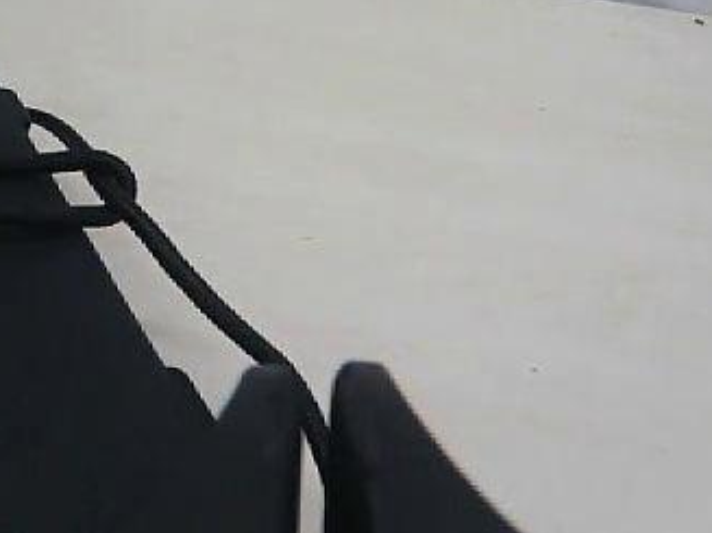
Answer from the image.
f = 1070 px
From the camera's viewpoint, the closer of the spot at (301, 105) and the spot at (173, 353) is the spot at (173, 353).
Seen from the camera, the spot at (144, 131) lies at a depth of 509 mm.
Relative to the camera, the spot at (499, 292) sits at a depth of 447 mm.
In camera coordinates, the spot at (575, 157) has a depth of 541 mm.
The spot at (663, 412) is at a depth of 405 mm.
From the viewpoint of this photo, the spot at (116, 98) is 530 mm away.
